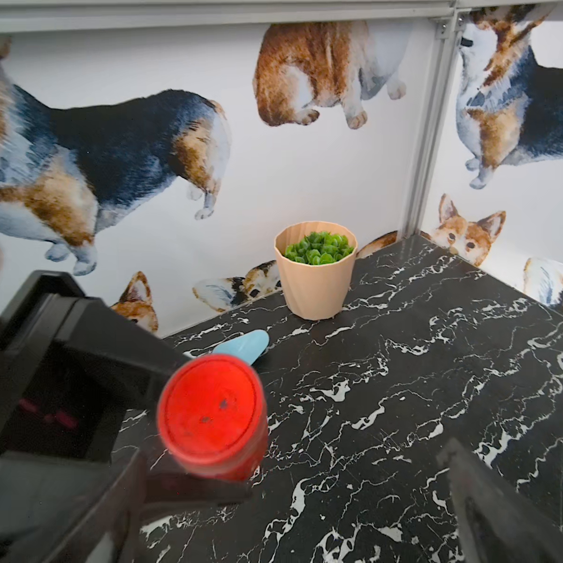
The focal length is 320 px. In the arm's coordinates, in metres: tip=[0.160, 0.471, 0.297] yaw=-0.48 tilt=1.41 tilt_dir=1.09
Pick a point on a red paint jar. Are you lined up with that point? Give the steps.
Red paint jar: pixel (213, 409)
Where the gripper would land if lowered vertically: below the picture
Offset right in the picture: about -0.026 m
Offset up in the picture: about 0.008 m
Picture right, in the arm's axes = (cos(yaw), sin(yaw)) = (cos(-0.48), sin(-0.48)) = (0.887, -0.462)
Picture up, in the arm's axes = (-sin(yaw), cos(yaw)) = (0.462, 0.887)
Move = offset right * picture right + offset up * picture up = -0.026 * (0.887, -0.462) + 0.008 * (0.462, 0.887) = (-0.019, 0.019) m
New position = tip + move = (0.160, 0.471) + (-0.019, 0.019) = (0.141, 0.490) m
Distance to move = sqrt((-0.019)^2 + 0.019^2) = 0.027 m
Lined up (within 0.02 m)? 0.027 >= 0.02, so no
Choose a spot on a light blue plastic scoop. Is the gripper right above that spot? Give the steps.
Light blue plastic scoop: pixel (247, 346)
Where the gripper would land if lowered vertically: below the picture
Offset right in the picture: about -0.091 m
Offset up in the picture: about 0.291 m
Picture right, in the arm's axes = (cos(yaw), sin(yaw)) = (cos(-0.48), sin(-0.48)) = (0.887, -0.462)
Picture up, in the arm's axes = (-sin(yaw), cos(yaw)) = (0.462, 0.887)
Move = offset right * picture right + offset up * picture up = -0.091 * (0.887, -0.462) + 0.291 * (0.462, 0.887) = (0.054, 0.300) m
New position = tip + move = (0.160, 0.471) + (0.054, 0.300) = (0.214, 0.771) m
Distance to move = sqrt(0.054^2 + 0.300^2) = 0.305 m
Lined up (within 0.02 m)? 0.305 >= 0.02, so no
